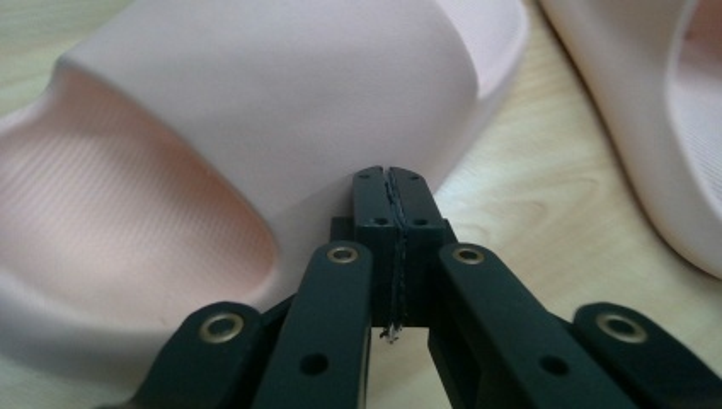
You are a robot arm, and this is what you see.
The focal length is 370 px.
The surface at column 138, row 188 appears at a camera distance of 11.8 centimetres.
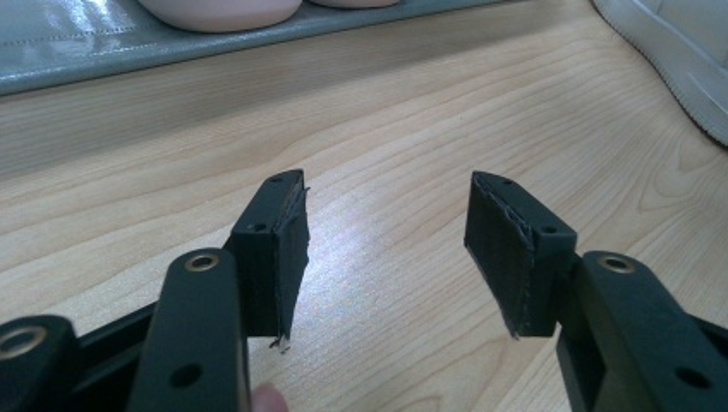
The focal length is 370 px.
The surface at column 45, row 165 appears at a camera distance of 14.5 centimetres.
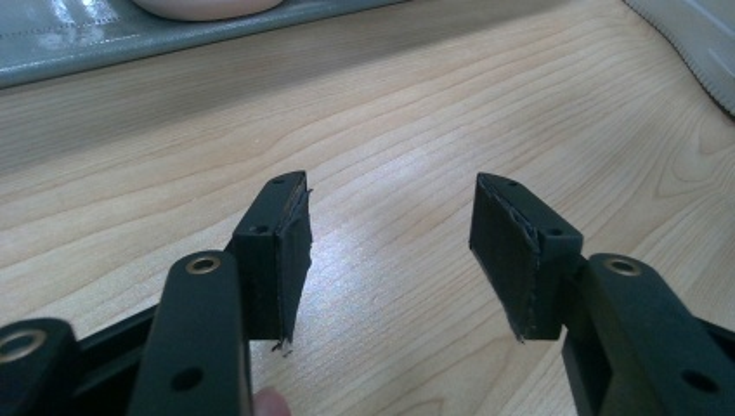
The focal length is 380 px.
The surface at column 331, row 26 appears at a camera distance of 22.9 centimetres.
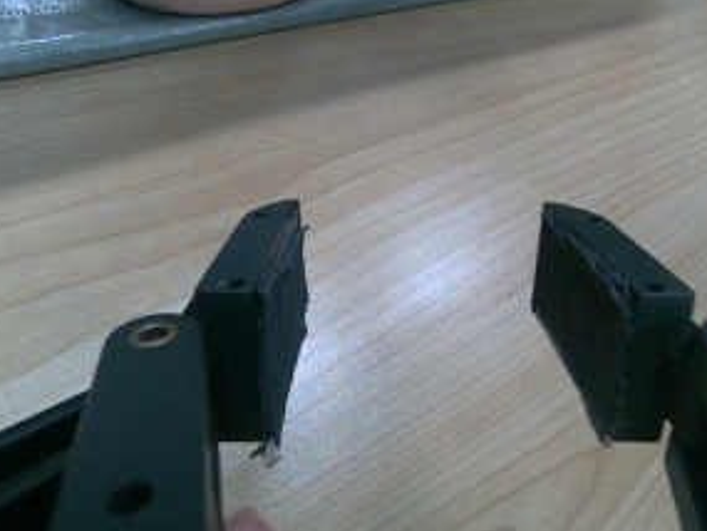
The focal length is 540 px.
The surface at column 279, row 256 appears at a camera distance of 9.1 centimetres.
